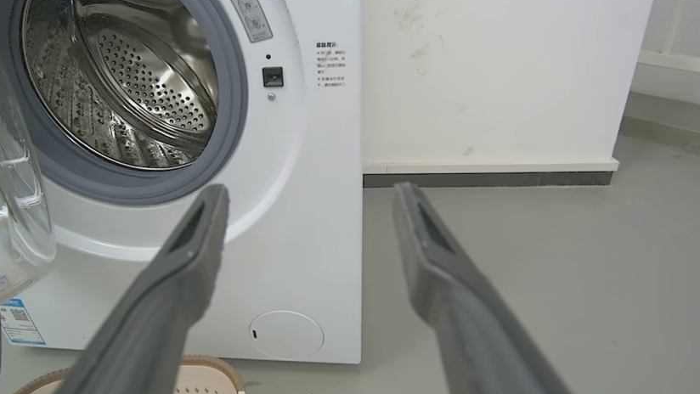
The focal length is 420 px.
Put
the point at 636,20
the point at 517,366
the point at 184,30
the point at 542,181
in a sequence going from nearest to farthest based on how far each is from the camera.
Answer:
the point at 517,366
the point at 184,30
the point at 636,20
the point at 542,181

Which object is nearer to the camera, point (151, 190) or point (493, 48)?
point (151, 190)

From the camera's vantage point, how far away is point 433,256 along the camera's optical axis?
0.088 m

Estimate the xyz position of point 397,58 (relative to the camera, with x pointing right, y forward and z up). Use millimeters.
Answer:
(107, 998, 329)

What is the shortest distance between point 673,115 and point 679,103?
0.418 ft

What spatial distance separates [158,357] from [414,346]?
720 mm

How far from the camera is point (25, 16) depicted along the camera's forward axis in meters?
0.475

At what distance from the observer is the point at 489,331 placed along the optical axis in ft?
0.244

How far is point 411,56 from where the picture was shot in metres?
0.996

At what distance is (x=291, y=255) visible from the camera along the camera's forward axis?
1.828ft

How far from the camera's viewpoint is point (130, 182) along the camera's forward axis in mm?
533

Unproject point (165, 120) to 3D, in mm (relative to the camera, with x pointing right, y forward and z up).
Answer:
(-397, 858, 164)

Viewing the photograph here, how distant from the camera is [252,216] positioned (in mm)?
532

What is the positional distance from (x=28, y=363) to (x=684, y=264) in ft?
4.122

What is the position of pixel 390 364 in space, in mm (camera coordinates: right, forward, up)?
(62, 710, -272)

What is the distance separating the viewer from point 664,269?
2.945ft

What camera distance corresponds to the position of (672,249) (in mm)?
952

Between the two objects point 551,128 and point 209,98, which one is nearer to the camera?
point 209,98

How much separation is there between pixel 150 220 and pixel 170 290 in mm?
525

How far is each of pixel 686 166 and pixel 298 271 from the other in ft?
4.049

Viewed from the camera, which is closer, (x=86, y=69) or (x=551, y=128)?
(x=86, y=69)

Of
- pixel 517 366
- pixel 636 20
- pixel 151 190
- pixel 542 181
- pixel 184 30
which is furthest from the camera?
pixel 542 181

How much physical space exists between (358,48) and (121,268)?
445 mm
